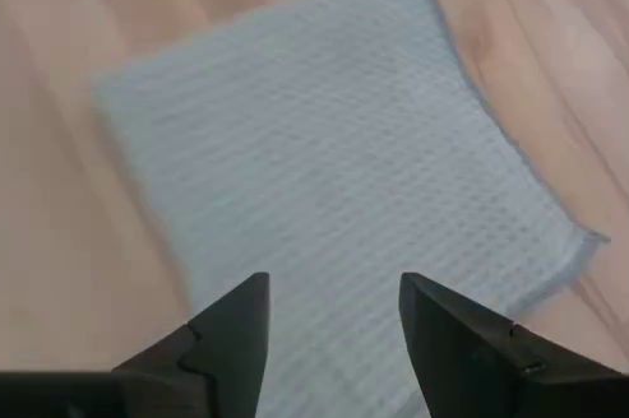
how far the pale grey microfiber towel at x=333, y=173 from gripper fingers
~11.5 cm
